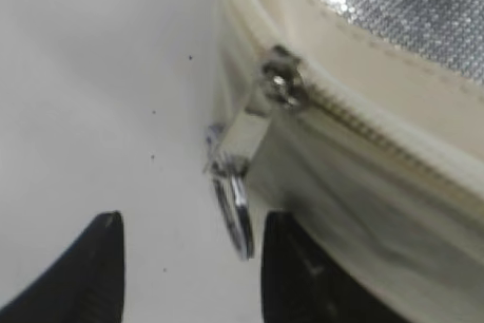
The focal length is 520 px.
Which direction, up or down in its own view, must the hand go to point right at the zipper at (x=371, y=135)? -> up
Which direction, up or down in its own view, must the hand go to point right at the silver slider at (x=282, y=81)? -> up
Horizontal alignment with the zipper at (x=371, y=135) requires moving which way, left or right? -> right
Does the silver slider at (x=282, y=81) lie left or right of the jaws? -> right
